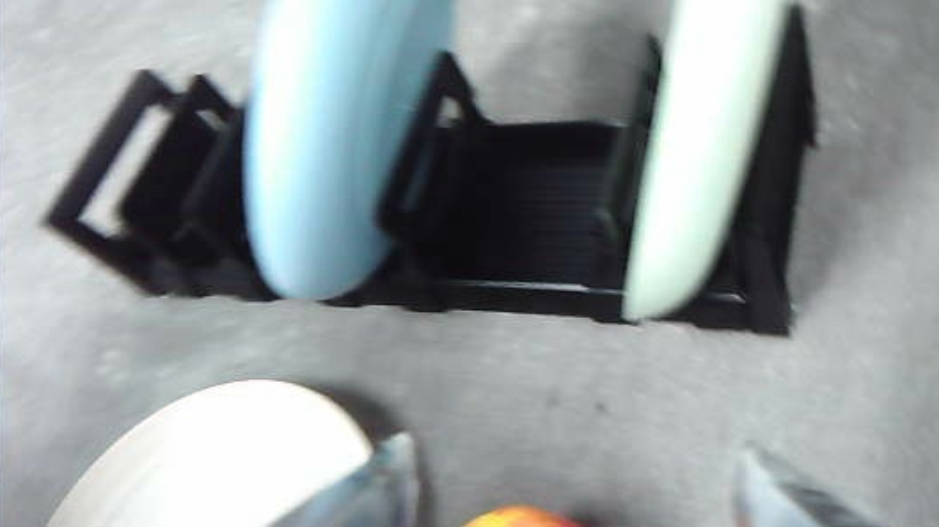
**Question:** Judging by the photo, is the rack at (528, 217) more to the left or more to the right than the light blue plate at (341, 93)? Return JSON.
**Answer:** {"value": "right"}

**Question:** Down or up in the picture: which way must the rack at (528, 217) go to end up at the light blue plate at (341, 93)? Return JSON.
**Answer:** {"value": "up"}

**Question:** If someone dragged the light blue plate at (341, 93) to the rack at (528, 217), would that drag bring the object closer to the camera or farther from it? Return JSON.
**Answer:** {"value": "farther"}

